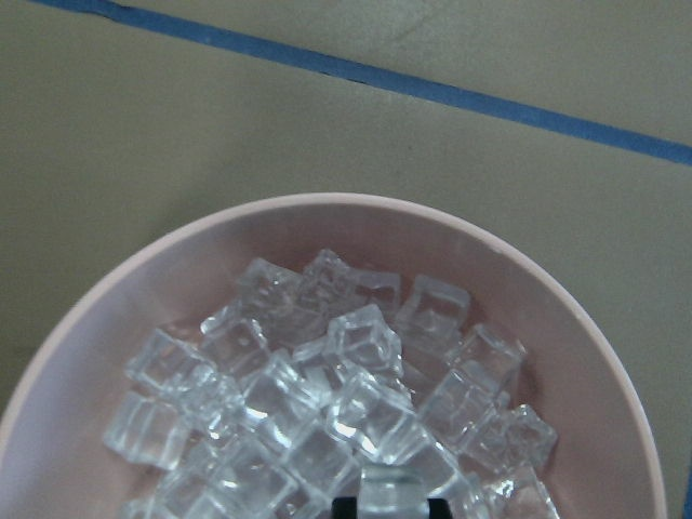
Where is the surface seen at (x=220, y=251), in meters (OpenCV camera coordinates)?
(-0.043, -0.002, 0.168)

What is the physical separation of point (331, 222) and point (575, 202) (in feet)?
0.51

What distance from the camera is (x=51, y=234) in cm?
24.2

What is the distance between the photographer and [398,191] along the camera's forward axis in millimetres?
253

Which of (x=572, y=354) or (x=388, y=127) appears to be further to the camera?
(x=388, y=127)

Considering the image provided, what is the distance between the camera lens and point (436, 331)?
19.6 cm

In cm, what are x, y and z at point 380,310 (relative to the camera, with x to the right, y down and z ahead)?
(1.3, 2.1, 19.8)

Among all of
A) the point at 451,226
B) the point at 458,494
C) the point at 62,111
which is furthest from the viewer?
the point at 62,111

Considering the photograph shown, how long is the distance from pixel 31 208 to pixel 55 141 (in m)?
0.04

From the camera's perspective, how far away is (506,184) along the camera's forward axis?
0.842 ft

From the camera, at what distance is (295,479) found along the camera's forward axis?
7.06 inches

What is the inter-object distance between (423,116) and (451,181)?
36 mm

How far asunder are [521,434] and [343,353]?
7.7 centimetres

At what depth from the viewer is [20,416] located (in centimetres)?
14.4

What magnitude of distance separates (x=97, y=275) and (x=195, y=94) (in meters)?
0.10

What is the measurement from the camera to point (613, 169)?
0.26 metres

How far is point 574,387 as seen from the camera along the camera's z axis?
17.4cm

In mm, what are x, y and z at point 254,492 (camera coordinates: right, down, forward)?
(-33, 84, 179)

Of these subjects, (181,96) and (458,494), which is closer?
(458,494)

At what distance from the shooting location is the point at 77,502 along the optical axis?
17.9cm

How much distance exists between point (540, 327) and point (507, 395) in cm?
3.9

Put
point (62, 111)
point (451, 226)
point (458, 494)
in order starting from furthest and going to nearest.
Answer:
point (62, 111)
point (458, 494)
point (451, 226)

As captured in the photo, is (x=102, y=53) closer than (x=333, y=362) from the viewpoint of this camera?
No
